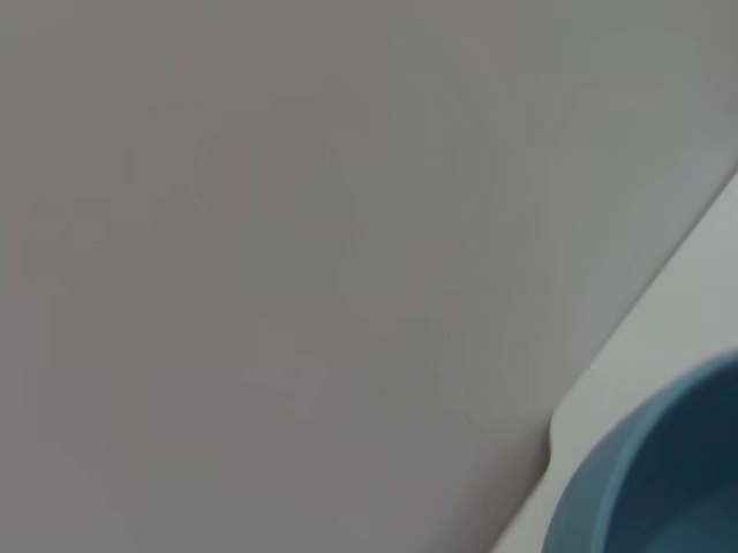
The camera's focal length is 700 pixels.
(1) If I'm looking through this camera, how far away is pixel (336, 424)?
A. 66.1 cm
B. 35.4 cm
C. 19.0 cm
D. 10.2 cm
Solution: B
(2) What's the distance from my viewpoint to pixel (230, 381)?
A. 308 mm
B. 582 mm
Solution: A
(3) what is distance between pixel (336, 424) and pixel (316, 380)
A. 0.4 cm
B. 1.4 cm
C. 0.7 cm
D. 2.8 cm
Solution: D
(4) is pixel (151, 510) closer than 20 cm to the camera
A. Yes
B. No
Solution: B
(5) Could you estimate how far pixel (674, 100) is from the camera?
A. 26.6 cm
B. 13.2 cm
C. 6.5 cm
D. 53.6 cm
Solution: D
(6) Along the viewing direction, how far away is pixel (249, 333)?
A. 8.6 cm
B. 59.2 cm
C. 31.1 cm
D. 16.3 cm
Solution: C
